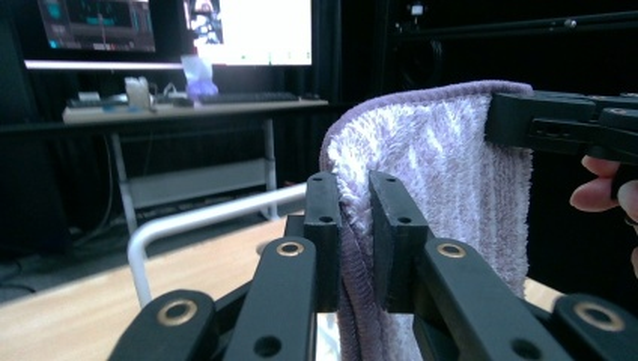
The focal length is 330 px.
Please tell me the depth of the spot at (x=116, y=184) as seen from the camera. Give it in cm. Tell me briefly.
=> Relative to the camera, the spot at (x=116, y=184) sits at a depth of 178.6 cm.
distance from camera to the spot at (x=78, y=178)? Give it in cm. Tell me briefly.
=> The spot at (x=78, y=178) has a depth from the camera of 169.3 cm.
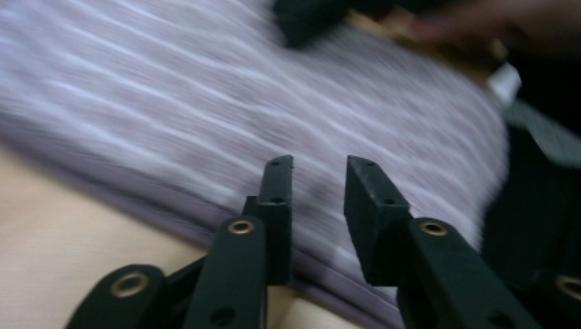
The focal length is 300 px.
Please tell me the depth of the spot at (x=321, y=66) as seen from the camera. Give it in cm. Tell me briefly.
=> Relative to the camera, the spot at (x=321, y=66) sits at a depth of 17.6 cm.
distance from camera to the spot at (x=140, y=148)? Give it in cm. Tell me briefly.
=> The spot at (x=140, y=148) has a depth from the camera of 12.7 cm.
